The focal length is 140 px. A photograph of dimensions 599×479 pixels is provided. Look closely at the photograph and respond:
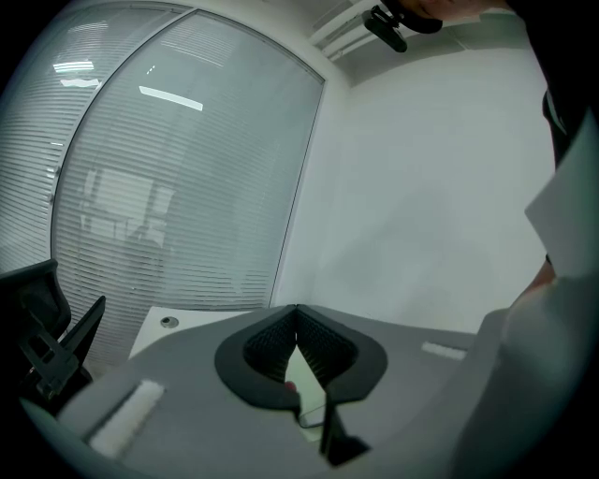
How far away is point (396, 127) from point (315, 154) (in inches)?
22.23

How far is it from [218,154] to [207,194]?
171mm

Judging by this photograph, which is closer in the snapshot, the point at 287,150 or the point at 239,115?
the point at 239,115

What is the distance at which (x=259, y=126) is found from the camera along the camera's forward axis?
56.0 centimetres

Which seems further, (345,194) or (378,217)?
(345,194)

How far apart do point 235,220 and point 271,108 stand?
61.9 centimetres

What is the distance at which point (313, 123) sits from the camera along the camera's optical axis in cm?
74.6

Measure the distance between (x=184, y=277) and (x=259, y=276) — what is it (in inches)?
13.05

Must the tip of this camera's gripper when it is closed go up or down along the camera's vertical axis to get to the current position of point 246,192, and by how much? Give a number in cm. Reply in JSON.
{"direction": "up", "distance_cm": 25.4}

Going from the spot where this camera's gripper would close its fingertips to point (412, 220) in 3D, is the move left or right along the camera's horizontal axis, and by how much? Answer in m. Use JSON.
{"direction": "right", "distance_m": 0.552}

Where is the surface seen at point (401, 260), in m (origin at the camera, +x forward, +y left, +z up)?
(0.596, -0.501, -0.110)

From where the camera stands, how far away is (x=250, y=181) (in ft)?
1.909

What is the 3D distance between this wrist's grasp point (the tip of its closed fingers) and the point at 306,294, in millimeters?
805

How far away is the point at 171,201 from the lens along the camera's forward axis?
1.334 ft

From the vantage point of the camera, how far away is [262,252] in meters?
0.658

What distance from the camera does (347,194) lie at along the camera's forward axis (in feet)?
2.779

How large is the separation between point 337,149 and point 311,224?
59.6cm

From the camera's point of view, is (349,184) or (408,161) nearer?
(408,161)

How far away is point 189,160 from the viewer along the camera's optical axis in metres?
0.419

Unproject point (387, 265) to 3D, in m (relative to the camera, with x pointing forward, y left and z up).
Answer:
(0.638, -0.447, -0.137)

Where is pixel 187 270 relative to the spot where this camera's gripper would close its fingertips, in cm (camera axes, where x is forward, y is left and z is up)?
(35.6, 44.5, -7.6)

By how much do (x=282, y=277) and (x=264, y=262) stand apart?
0.439 ft

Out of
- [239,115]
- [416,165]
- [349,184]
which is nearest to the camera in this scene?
[239,115]

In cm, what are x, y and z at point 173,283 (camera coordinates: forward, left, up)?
(43.3, 49.0, -17.7)

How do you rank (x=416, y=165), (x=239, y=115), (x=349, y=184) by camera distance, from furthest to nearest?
(x=349, y=184), (x=416, y=165), (x=239, y=115)

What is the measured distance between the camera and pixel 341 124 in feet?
2.914

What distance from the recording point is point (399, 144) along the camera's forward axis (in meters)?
0.643
